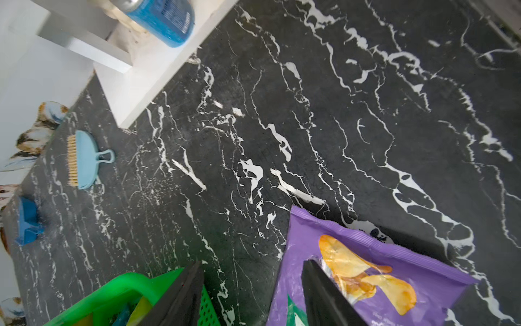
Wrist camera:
Query: In the photo, do the fingertips sit to the right or to the left of the blue jar located at (165, 17)?
Result: right
Query: jaws right of the green basket located at (129, 287)? (Y/N)
Result: Y
Query: Relative position in the image: is the blue jar located at (165, 17) right or left of the purple bag located at (400, 288)?
Result: left
Query: From the blue jar located at (165, 17), which vertical direction in the image leads to the purple bag located at (400, 288)? Say up or down.
Result: down
Query: To get to the green basket located at (129, 287), what vertical direction in the photo does the blue jar located at (165, 17) need to move in?
Result: down
